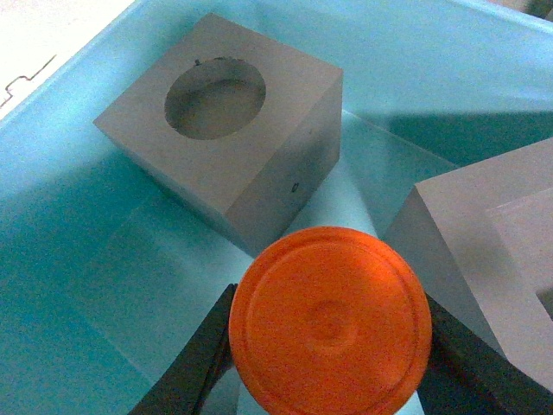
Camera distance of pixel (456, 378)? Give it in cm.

About 6.9 cm

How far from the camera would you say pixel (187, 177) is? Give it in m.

About 0.159 m

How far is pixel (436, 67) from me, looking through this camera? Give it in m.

About 0.183 m

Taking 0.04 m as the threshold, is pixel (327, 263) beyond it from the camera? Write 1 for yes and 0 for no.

1

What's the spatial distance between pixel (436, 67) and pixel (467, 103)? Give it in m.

About 0.027 m

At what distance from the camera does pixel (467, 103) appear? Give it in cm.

About 18.7 cm

